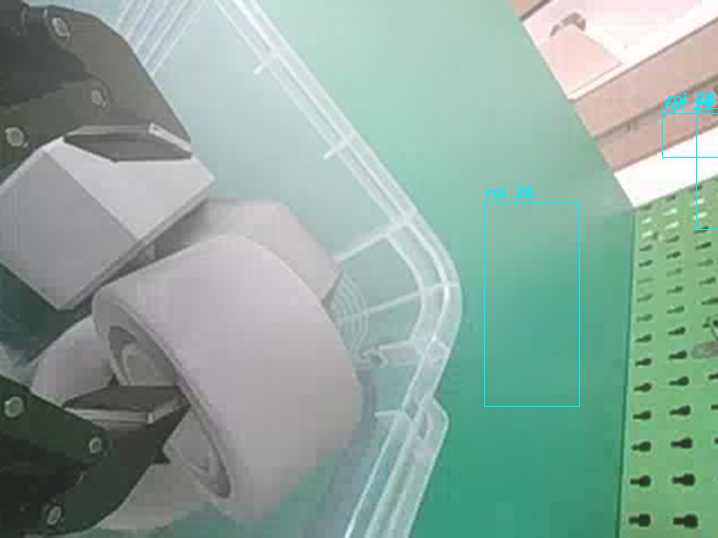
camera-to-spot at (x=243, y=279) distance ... 16 cm
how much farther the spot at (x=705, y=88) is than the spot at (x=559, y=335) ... 86 cm
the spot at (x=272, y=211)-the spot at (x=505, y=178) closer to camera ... the spot at (x=272, y=211)
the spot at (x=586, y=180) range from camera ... 87 cm
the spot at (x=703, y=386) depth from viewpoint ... 60 cm
